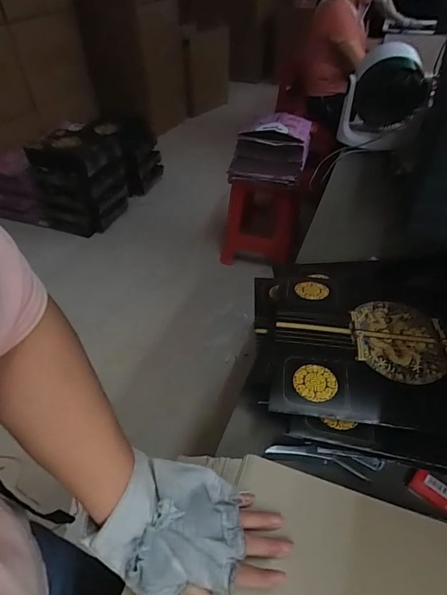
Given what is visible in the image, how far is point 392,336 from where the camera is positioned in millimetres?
561

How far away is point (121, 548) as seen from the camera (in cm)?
36.1

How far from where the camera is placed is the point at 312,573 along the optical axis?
453 mm

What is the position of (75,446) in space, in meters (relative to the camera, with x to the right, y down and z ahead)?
(-0.126, 0.127, 0.334)

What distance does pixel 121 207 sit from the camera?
2342 mm

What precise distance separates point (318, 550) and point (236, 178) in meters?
1.68

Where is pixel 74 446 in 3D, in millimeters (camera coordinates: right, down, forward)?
(-127, 127, 334)

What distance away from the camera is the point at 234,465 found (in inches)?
18.48

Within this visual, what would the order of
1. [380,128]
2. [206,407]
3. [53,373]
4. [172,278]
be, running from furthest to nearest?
[172,278] → [206,407] → [380,128] → [53,373]

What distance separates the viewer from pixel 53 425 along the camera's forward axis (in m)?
0.32

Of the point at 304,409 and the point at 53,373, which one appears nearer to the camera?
the point at 53,373

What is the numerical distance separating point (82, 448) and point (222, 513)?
0.518 feet

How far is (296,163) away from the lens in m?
1.77

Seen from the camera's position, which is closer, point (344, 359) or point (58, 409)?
point (58, 409)

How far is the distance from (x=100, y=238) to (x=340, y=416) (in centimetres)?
252.5

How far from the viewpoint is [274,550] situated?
38.6cm

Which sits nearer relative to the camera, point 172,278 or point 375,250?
point 375,250

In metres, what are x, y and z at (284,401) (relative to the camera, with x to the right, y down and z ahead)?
(0.076, 0.129, 0.489)

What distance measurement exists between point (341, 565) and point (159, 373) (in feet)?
4.27

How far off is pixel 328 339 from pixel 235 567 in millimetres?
306

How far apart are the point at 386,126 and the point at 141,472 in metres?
1.39

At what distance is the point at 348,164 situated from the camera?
130.7 cm

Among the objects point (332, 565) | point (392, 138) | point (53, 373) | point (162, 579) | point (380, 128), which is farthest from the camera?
point (380, 128)
